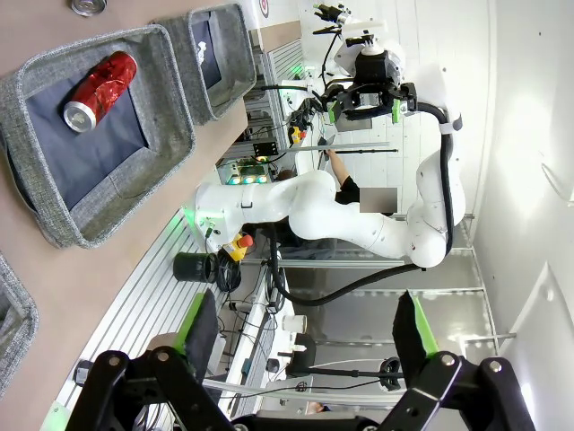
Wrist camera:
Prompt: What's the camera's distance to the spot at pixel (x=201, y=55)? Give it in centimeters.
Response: approximately 57 cm

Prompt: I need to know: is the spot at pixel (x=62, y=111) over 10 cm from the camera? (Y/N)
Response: Y

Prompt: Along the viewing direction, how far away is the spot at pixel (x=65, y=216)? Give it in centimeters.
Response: approximately 28 cm

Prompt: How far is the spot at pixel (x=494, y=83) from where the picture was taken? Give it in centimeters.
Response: approximately 264 cm

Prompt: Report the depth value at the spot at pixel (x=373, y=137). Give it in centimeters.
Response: approximately 315 cm

